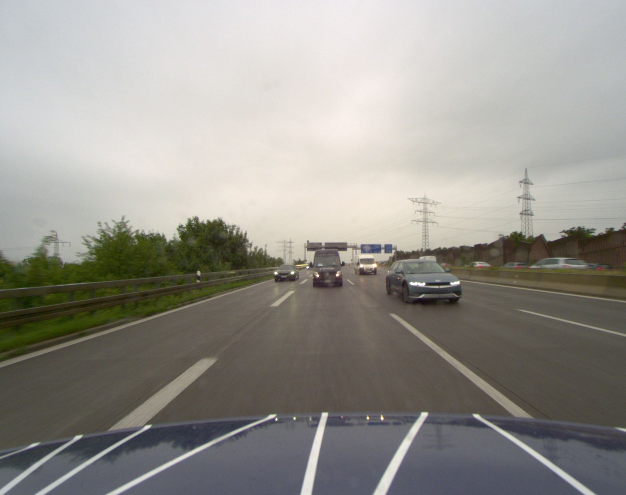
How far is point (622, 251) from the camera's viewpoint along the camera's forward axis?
3009 cm

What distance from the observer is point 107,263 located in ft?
56.5

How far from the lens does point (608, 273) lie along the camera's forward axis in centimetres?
1270

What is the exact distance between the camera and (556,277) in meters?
13.0

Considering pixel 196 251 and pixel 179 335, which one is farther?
pixel 196 251

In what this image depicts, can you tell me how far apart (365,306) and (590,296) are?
8.97m

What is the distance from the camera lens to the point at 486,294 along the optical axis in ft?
43.0

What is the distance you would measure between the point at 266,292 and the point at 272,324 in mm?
9198

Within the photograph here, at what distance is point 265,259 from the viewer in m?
60.6

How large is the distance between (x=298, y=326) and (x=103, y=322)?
17.9ft

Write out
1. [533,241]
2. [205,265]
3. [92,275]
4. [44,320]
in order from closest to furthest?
[44,320]
[92,275]
[205,265]
[533,241]

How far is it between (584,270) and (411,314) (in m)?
12.2

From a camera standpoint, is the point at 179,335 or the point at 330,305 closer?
the point at 179,335

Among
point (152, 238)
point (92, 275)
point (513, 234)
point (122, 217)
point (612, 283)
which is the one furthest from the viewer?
point (513, 234)

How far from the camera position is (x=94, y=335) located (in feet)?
24.3

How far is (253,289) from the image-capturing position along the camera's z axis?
64.2 feet

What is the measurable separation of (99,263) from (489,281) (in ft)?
77.9

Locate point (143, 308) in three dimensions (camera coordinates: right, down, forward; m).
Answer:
(-6.14, 2.23, 10.89)

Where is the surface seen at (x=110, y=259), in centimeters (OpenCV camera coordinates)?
(-1246, 80, 1879)

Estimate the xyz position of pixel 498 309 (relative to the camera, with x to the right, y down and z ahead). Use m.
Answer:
(6.01, 2.01, 9.20)

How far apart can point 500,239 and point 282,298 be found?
52571 mm

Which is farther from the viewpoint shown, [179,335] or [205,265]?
[205,265]

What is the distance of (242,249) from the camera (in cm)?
3783
